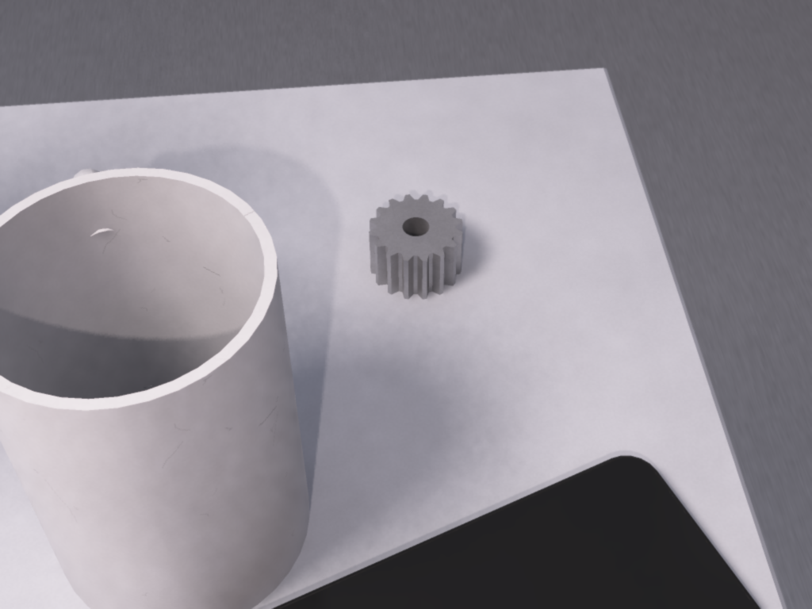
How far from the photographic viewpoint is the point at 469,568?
0.34m

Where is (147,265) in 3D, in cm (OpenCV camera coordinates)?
(-7.2, -1.1, 32.2)

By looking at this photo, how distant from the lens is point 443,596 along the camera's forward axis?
329mm

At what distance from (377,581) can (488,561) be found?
0.03 meters

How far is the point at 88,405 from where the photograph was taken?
0.25m

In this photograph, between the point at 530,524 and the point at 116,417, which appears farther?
the point at 530,524

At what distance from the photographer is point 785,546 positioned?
115.0 centimetres

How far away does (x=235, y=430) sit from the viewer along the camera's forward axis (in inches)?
10.85

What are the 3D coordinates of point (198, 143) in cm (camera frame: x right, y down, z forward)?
(-8.4, -6.5, 47.0)

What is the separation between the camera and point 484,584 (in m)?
0.33

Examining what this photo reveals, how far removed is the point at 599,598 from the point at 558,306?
0.12 metres

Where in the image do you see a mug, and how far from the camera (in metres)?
(176, 450), 0.266 metres

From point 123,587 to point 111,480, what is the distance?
55mm

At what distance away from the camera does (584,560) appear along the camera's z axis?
1.102 ft

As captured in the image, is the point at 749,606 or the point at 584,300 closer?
the point at 749,606

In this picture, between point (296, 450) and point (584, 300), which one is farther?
point (584, 300)

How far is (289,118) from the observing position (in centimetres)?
48.0

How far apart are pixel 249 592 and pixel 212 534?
0.04 meters
